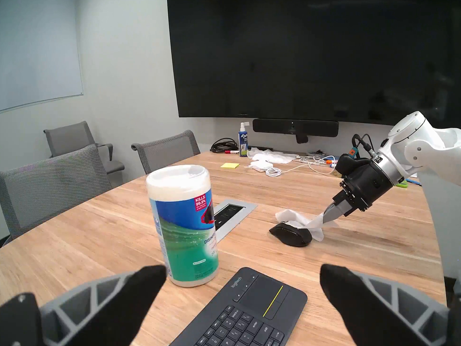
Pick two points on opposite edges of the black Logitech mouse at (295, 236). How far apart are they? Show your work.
Real span: about 10.3 cm
Opposite edges: (269, 229), (311, 240)
Span in the image = sqrt((311 - 269)^2 + (240 - 229)^2) = 43 px
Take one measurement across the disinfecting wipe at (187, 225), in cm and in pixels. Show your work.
Real span: about 9.8 cm
Opposite edges: (157, 230), (214, 221)
Span in the image = sqrt((214 - 157)^2 + (230 - 221)^2) = 58 px
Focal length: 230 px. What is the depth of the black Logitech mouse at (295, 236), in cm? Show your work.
Distance = focal length * real span / span in the image = 230 * 10.3 / 43 = 55.1 cm
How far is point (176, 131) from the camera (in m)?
1.774
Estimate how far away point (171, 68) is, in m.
1.558
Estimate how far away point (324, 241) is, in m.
0.555
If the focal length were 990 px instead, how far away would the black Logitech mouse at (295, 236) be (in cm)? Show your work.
Distance = focal length * real span / span in the image = 990 * 10.3 / 43 = 237.1 cm
